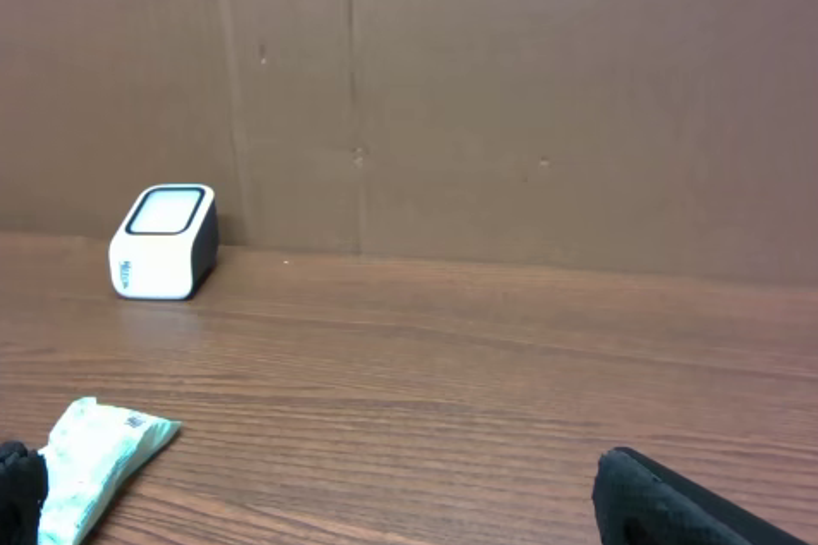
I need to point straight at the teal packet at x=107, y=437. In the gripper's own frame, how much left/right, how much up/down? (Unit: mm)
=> Left 140 mm, down 169 mm.
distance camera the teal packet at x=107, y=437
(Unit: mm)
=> 347 mm.
